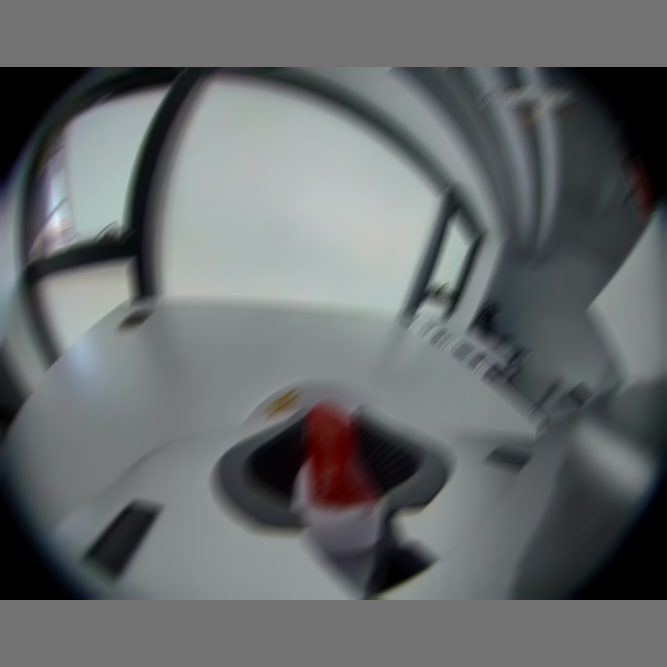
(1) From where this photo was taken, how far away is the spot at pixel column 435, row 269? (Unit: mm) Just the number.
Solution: 1076
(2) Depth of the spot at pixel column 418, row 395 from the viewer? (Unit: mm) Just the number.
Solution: 241
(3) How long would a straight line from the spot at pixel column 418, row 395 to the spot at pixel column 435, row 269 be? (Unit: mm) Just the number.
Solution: 1238
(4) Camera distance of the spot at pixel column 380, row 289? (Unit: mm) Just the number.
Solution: 1055
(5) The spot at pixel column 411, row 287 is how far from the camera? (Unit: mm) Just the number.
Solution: 1197
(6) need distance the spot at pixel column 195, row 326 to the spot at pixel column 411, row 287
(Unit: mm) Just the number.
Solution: 1369
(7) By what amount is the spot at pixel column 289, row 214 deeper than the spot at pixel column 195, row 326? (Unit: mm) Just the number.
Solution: 338
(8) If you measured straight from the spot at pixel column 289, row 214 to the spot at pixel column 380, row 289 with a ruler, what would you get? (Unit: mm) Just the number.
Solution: 741
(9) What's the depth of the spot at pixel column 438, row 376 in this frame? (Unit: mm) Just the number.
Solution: 303
